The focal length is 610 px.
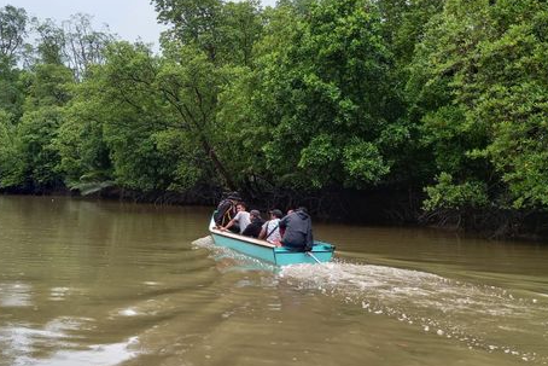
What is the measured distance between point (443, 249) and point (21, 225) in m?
13.7

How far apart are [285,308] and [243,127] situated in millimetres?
19789

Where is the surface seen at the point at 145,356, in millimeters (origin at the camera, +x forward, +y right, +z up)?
(5395, -1137, -1531)

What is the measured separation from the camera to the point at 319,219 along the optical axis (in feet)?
90.8

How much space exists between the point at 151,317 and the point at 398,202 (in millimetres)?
19844

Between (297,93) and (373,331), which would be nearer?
(373,331)

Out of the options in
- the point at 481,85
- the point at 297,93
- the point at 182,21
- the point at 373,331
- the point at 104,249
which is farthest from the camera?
the point at 182,21

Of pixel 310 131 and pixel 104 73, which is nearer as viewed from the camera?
pixel 310 131

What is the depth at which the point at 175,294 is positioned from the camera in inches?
334

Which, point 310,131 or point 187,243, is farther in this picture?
point 310,131

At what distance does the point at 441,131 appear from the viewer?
66.6 feet

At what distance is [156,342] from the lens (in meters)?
5.86

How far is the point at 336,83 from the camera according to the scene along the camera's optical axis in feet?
72.3

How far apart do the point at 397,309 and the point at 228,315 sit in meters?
2.12

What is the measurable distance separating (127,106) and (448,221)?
16548 millimetres

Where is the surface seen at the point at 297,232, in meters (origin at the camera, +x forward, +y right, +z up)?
(11.28, 0.42, -0.90)

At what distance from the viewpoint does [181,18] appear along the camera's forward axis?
33959 millimetres

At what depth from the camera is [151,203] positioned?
41189 mm

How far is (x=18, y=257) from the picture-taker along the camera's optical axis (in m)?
11.9

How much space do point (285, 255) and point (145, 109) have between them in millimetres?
21468

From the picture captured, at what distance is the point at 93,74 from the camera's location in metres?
30.5

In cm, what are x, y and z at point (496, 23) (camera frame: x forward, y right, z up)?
(1644, 583, 420)

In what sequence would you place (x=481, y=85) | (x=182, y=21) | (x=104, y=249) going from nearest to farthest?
(x=104, y=249) → (x=481, y=85) → (x=182, y=21)
